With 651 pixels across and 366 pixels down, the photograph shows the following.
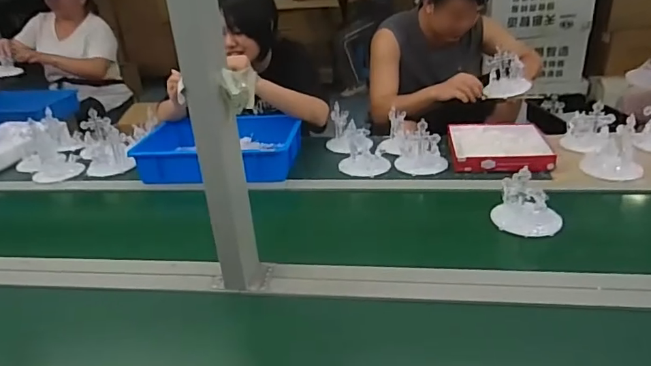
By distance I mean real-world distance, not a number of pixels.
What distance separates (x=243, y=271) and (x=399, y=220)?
0.562m

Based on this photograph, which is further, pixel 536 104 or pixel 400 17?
pixel 536 104

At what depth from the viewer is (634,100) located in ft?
6.718

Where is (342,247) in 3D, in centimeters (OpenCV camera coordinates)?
(4.5, 17.6, 130.4)

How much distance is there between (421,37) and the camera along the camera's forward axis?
1582 millimetres

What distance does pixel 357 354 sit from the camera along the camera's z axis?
0.796 m

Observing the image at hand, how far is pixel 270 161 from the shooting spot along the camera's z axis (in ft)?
3.959

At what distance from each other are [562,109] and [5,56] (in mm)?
2367

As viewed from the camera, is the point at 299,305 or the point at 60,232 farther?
the point at 60,232

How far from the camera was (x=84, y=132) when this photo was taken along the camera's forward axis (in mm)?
1537

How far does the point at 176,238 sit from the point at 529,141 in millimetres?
1041

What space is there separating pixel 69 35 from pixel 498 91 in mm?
1928

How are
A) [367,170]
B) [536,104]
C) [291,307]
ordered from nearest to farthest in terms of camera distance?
[291,307]
[367,170]
[536,104]

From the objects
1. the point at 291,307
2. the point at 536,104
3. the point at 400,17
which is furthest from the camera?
the point at 536,104

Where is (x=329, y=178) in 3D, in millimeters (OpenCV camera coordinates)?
(9, -11, 1213)

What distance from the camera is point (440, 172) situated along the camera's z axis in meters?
1.198

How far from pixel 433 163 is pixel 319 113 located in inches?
14.70

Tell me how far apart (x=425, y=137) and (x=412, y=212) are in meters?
0.208

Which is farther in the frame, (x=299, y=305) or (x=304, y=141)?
(x=304, y=141)

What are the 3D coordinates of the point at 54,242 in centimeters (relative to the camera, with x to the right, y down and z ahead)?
(-81.4, 17.9, 144.6)

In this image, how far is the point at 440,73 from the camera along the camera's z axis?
5.405ft

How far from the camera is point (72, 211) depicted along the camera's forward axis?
1424 millimetres

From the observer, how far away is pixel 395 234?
4.233 ft
